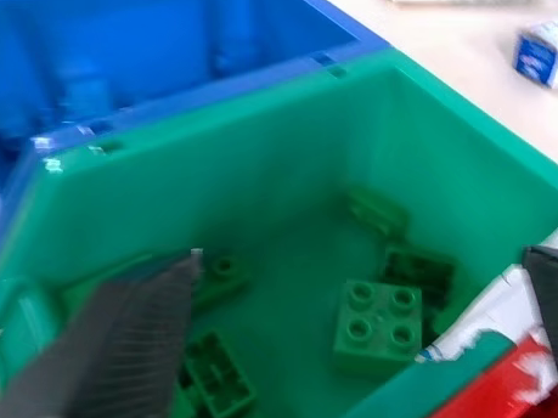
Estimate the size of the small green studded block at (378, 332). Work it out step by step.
Actual span ≈ 3.4 cm
Edges: (373, 375), (385, 285)
Span in pixels = √((385 - 373)² + (375 - 285)²) = 91 px
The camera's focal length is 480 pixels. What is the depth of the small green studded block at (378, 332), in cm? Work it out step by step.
Depth = focal length · actual span / span in pixels = 480 · 3.4 / 91 = 17.9 cm
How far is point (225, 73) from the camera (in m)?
0.279
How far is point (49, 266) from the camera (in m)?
0.150
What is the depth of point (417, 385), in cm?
11.5
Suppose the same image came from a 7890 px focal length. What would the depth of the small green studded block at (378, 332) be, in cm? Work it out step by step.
Depth = focal length · actual span / span in pixels = 7890 · 3.4 / 91 = 294.8 cm
